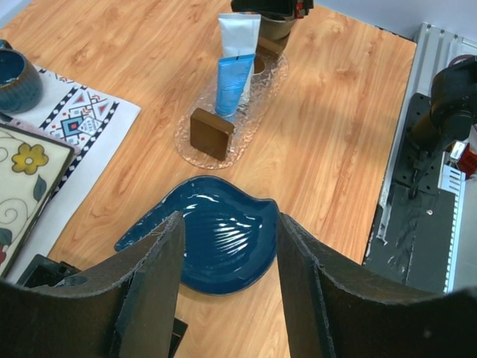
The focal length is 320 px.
Question: Is the brown wooden block near (x=210, y=128)'s width under 4.5 centimetres? Reply YES or NO.
Answer: NO.

Question: I want to know how far the dark blue leaf-shaped dish is from the camera. (in cm)
Answer: 43.7

Question: depth from camera for the brown wooden block near (x=210, y=128)
(in cm)
Answer: 43.4

